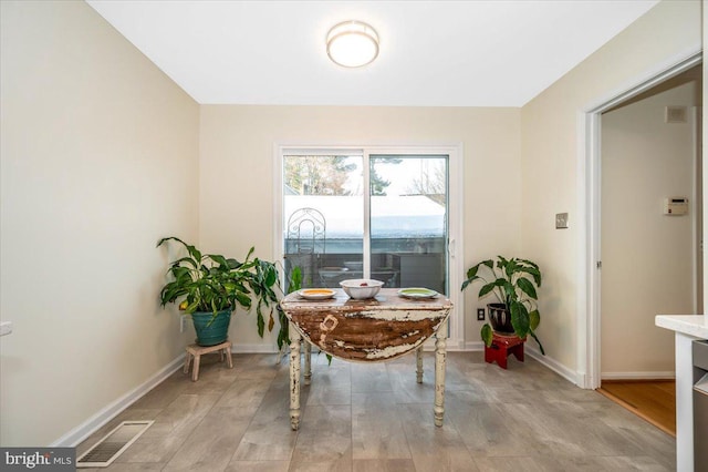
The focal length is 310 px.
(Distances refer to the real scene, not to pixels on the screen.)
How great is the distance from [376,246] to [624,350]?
2067mm

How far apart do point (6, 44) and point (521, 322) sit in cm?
323

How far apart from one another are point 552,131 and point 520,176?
1.77 ft

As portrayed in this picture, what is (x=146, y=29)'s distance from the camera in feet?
6.07

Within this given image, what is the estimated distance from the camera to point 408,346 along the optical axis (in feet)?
5.44

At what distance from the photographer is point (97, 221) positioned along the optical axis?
1.72 metres

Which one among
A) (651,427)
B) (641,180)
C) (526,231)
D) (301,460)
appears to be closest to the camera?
(301,460)

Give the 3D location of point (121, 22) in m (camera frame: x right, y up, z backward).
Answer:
(-1.37, 1.25, -1.79)

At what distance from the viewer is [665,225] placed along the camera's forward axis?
2.26 m

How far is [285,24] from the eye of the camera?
1799 mm

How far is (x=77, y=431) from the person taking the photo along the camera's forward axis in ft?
5.19

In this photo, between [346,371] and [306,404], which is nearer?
[306,404]

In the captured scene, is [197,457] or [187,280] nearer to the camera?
[197,457]

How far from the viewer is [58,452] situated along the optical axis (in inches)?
55.8

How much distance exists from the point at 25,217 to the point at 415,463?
206 centimetres

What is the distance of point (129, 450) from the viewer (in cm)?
152

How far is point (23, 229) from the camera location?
1.33 metres

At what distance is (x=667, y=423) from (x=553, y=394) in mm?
539

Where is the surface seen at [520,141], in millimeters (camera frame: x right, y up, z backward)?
(1605, 912, -2945)

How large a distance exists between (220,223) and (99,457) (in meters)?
1.82

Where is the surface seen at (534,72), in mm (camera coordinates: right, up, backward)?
(1384, 1249, -2338)

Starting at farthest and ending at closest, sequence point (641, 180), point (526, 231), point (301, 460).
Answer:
1. point (526, 231)
2. point (641, 180)
3. point (301, 460)
